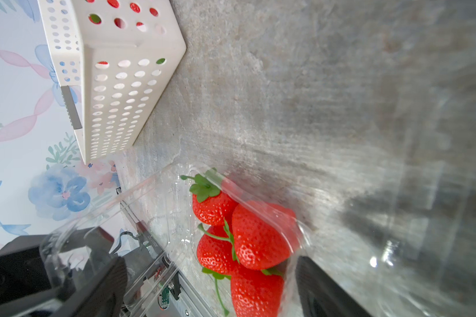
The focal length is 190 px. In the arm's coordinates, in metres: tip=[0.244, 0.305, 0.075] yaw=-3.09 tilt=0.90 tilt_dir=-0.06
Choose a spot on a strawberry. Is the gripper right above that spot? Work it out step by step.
Strawberry: pixel (256, 290)
Where the gripper would land: (268, 228)
Offset right in the image ≈ 0.002 m
Offset up in the image ≈ -0.042 m
Image right, in the arm's axes = (cos(yaw), sin(yaw)) = (cos(-3.09), sin(-3.09)) = (-0.999, -0.052)
Image up, in the arm's axes = (-sin(yaw), cos(yaw)) = (0.052, -0.999)
Move = offset right × image right + offset up × image up = 0.002 × (-0.999, -0.052) + (-0.042) × (0.052, -0.999) = (-0.004, 0.042) m
Target = tip + move = (0.244, 0.305) + (-0.004, 0.042) = (0.240, 0.347) m
Distance to move = √((-0.004)² + 0.042²) = 0.042 m
Lined up (within 0.02 m)? 0.042 ≥ 0.02, so no
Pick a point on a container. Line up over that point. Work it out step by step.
Container: pixel (150, 210)
Where the gripper would land: (268, 228)
Offset right in the image ≈ -0.275 m
Offset up in the image ≈ -0.152 m (measured parallel to the ground, though from here the point appears above the landing spot)
Image right, in the arm's axes = (cos(yaw), sin(yaw)) = (cos(-3.09), sin(-3.09)) = (-0.999, -0.052)
Image up, in the arm's axes = (-sin(yaw), cos(yaw)) = (0.052, -0.999)
Move = offset right × image right + offset up × image up = -0.275 × (-0.999, -0.052) + (-0.152) × (0.052, -0.999) = (0.267, 0.166) m
Target = tip + move = (0.244, 0.305) + (0.267, 0.166) = (0.511, 0.471) m
Distance to move = √(0.267² + 0.166²) = 0.314 m
Lined up already (within 0.02 m)? 0.314 ≥ 0.02, so no
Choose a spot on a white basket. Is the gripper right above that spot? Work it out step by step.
White basket: pixel (129, 50)
Where the gripper would land: (268, 228)
Offset right in the image ≈ -0.106 m
Offset up in the image ≈ 0.097 m
Image right, in the arm's axes = (cos(yaw), sin(yaw)) = (cos(-3.09), sin(-3.09)) = (-0.999, -0.052)
Image up, in the arm's axes = (-sin(yaw), cos(yaw)) = (0.052, -0.999)
Move = offset right × image right + offset up × image up = -0.106 × (-0.999, -0.052) + 0.097 × (0.052, -0.999) = (0.111, -0.091) m
Target = tip + move = (0.244, 0.305) + (0.111, -0.091) = (0.355, 0.214) m
Distance to move = √(0.111² + (-0.091)²) = 0.144 m
Lined up (within 0.02 m)? 0.144 ≥ 0.02, so no
